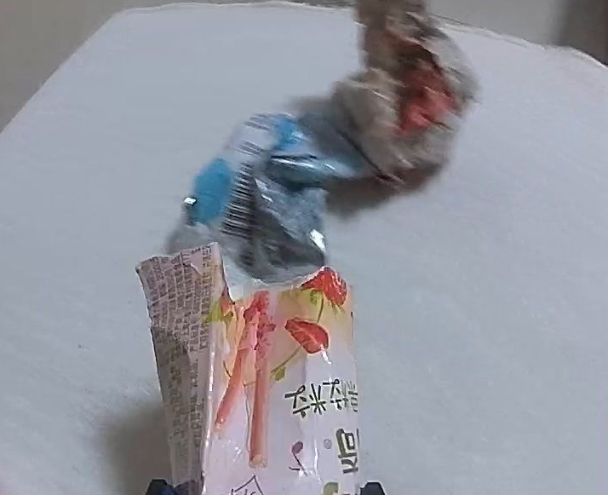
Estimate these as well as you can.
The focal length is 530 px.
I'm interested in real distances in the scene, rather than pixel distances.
Q1. I'm wondering how far pixel <498, 314> is from pixel <364, 94>.
A1. 106 mm

Q2. camera to pixel <73, 448> longer than camera to pixel <465, 74>? (yes/no)
A2. No

Q3. Pixel <364, 94> is how far from the camera?
A3. 214 mm

Q4. Which of these two is further from the camera: pixel <278, 309>, pixel <400, 51>?
A4. Pixel <400, 51>

Q5. Estimate how far from the lens pixel <248, 470> is.
A5. 98 mm

Q6. Checking: how far is pixel <498, 314> from my camera right now?
A6. 205 mm

Q7. What's the 3D distance pixel <278, 309> to pixel <248, 470>?
A7. 38 mm

